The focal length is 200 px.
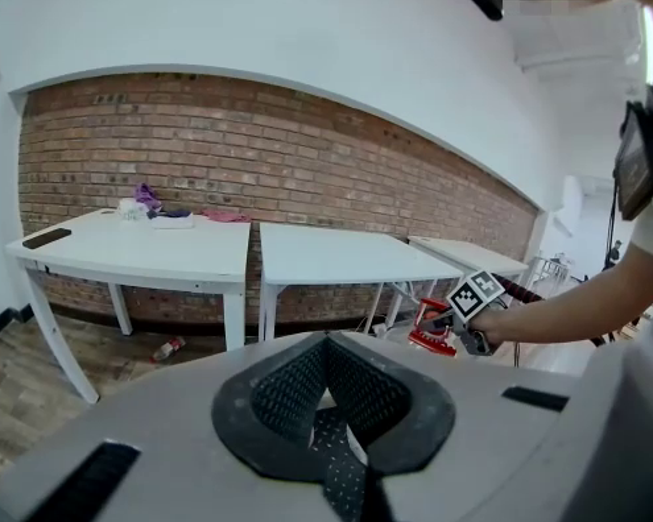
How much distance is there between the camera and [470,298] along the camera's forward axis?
13.58 inches

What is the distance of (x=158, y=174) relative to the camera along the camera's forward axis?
2.341 ft

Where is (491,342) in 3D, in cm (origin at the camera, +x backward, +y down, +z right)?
(-32.6, 17.1, 32.8)

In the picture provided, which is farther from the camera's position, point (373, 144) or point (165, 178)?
point (373, 144)

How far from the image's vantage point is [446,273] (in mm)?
723

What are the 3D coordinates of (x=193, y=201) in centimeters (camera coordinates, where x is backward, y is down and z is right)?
(-82.1, -27.7, -64.5)

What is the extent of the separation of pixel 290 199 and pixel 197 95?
2.285 ft

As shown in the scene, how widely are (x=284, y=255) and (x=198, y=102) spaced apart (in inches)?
33.02

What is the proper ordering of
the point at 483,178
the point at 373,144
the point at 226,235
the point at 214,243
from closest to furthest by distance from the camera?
the point at 214,243, the point at 226,235, the point at 373,144, the point at 483,178

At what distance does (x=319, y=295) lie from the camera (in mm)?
1285

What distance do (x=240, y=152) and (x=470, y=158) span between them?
1526mm

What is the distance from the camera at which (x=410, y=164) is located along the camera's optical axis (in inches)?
44.42

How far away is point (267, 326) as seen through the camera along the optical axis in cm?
66.9

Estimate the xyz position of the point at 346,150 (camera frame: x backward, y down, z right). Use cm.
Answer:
(-97.0, -59.2, 11.0)

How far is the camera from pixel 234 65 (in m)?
0.529

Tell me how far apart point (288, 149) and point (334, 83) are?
38.4cm

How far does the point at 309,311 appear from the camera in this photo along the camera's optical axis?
130.8 centimetres

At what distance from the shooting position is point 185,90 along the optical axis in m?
0.596

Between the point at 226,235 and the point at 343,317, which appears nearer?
the point at 226,235

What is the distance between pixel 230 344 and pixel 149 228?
1.644 ft

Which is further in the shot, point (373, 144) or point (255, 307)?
point (255, 307)

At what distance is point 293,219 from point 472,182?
152.8 cm

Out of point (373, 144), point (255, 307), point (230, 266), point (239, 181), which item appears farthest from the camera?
point (255, 307)
